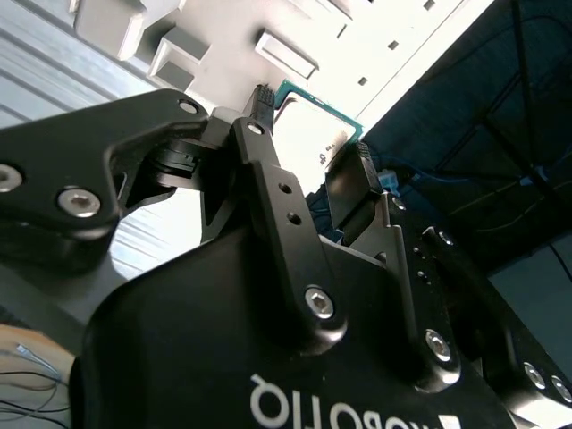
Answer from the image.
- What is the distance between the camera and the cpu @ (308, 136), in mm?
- approx. 150 mm
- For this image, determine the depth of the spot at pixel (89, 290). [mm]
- approx. 65 mm
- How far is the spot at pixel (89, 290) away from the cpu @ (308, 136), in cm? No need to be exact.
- approx. 11 cm
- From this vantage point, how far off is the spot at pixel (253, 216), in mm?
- approx. 88 mm
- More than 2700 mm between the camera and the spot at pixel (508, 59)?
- no
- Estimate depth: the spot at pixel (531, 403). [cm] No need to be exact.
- approx. 9 cm
